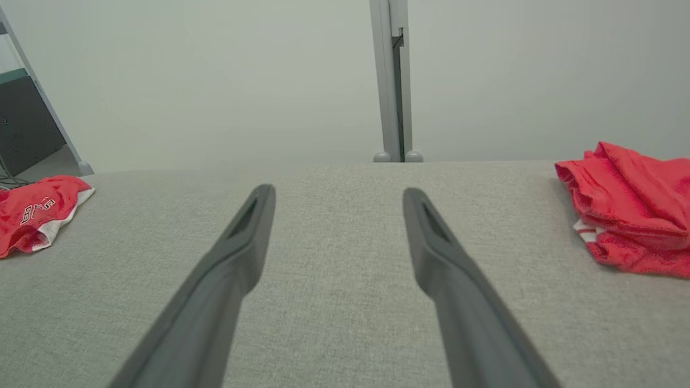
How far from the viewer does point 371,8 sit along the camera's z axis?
57.9cm

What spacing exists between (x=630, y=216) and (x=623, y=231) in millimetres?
17

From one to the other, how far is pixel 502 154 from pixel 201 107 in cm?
70.7

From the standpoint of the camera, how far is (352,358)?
0.681 ft

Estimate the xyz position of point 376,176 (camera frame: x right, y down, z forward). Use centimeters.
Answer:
(3.9, -2.3, 40.6)

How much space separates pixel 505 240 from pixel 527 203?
0.07 meters

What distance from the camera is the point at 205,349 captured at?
2.39 inches

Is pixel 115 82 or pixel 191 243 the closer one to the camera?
pixel 191 243

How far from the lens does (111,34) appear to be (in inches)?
28.96

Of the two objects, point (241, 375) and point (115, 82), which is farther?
point (115, 82)

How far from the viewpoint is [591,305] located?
0.22 meters

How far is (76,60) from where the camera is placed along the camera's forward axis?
802 mm

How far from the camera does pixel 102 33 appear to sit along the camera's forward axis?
2.426ft

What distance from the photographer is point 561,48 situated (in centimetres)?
54.0

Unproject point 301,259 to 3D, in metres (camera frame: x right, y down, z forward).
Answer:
(-0.039, 0.056, 0.285)

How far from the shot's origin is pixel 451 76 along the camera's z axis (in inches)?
24.01

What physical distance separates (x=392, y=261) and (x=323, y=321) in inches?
2.94

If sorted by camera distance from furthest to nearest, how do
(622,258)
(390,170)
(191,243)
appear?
(390,170)
(191,243)
(622,258)

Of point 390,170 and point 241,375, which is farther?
point 390,170

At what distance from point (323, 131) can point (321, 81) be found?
114 mm

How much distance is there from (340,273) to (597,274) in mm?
191

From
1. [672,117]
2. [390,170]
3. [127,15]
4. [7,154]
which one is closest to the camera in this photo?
[390,170]

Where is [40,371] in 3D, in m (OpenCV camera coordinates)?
(-0.225, 0.132, 0.230)
